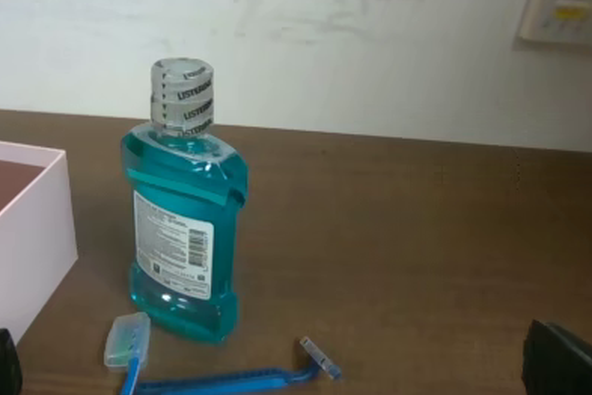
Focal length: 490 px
Which direction, left or right, aligns the end effector with the toothbrush at 128,338? left
Lateral offset, tool tip to the mouthwash at 186,171? [cm] 3.6 cm to the left
So is the blue razor at 155,394 left of the fingers, or right of them? left
If the gripper moves 40 cm in the direction it points, is it still short of the toothbrush at 128,338, or not? (Y/N) N
